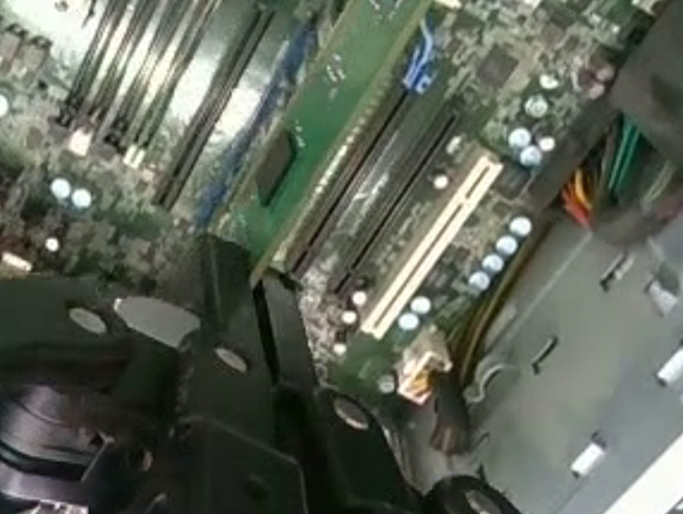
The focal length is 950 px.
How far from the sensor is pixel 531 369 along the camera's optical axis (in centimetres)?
35.9

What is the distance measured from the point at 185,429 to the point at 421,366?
297mm

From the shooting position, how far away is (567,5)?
0.364 metres

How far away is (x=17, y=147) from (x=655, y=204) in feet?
0.778

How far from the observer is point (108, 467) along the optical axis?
0.367 feet

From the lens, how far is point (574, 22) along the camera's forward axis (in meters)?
0.366

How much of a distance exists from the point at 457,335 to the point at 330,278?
0.196ft

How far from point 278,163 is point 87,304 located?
7.2 cm

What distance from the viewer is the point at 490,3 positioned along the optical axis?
1.189 ft

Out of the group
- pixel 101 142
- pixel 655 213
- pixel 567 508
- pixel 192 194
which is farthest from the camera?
pixel 192 194

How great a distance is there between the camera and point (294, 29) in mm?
363

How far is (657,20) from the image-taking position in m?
0.341

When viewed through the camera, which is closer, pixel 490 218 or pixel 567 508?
pixel 567 508

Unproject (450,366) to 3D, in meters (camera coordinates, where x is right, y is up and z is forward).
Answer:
(0.043, -0.045, 0.394)

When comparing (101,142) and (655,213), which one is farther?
(101,142)

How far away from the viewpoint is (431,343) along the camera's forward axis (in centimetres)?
40.4

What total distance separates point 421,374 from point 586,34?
140 mm

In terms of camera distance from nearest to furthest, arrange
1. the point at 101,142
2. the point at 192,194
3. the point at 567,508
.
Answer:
the point at 567,508, the point at 101,142, the point at 192,194

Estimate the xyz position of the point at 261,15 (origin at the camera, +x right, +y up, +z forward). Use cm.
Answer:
(-3.0, 8.7, 35.4)

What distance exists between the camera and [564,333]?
13.86 inches

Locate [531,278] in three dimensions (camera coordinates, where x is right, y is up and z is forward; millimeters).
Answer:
(73, -9, 394)

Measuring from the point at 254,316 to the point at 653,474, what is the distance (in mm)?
167
